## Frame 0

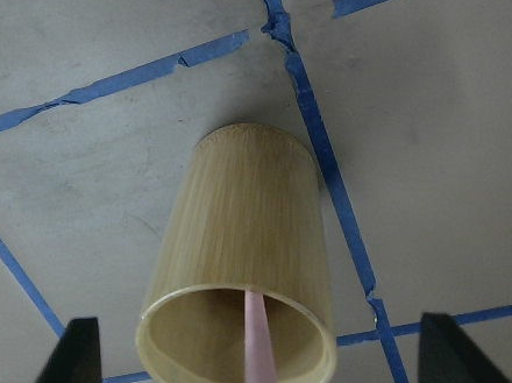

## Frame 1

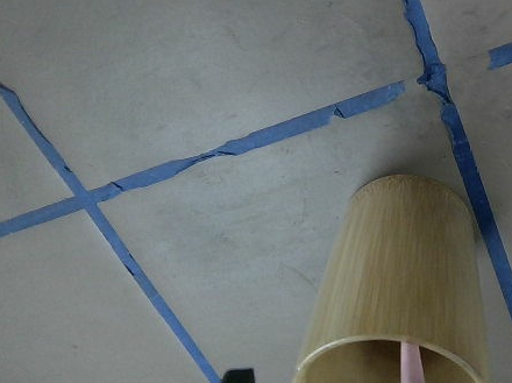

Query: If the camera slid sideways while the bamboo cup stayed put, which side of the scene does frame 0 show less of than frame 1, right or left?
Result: left
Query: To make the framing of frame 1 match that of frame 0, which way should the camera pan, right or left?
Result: right
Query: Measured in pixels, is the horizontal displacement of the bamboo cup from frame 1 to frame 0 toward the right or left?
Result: left
